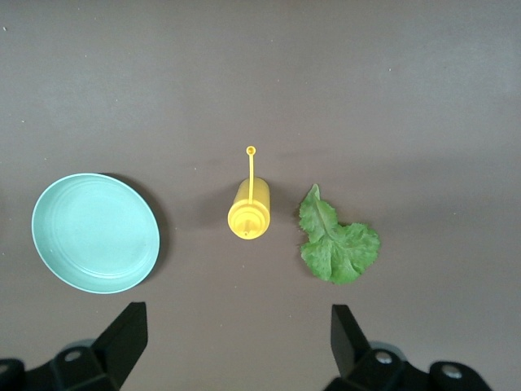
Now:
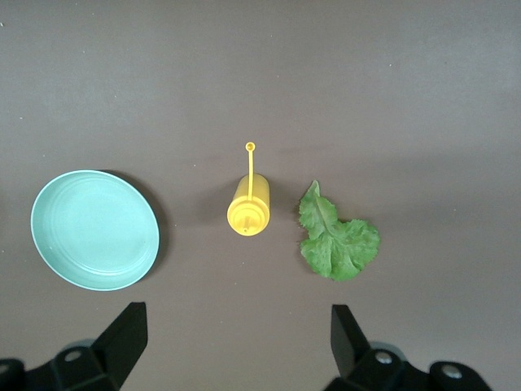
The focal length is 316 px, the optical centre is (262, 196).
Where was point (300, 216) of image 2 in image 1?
[300, 219]
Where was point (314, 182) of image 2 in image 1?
[314, 185]
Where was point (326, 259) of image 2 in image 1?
[326, 262]
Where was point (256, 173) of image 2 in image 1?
[256, 177]
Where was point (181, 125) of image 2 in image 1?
[181, 129]
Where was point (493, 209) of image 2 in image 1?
[493, 213]
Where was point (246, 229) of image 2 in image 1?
[246, 232]
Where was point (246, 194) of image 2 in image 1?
[246, 197]
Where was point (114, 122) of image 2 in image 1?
[115, 125]
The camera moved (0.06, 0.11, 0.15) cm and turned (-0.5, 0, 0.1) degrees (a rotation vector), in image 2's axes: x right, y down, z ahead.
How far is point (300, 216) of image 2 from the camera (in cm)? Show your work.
In image 1: (300, 219)
Lens distortion: small
Without the rotation = (300, 219) rotated by (0.5, 0, -0.1) degrees = (300, 216)
Disparity in x = 300 − 300 = 0 px, too small to triangulate
Depth by eye ≈ 49.5 cm
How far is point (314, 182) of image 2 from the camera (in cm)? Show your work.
In image 1: (314, 185)
Lens distortion: small
Without the rotation = (314, 185) rotated by (0.5, 0, -0.1) degrees = (314, 182)
Disparity in x = 314 − 314 = 0 px, too small to triangulate
Depth by eye ≈ 48.0 cm
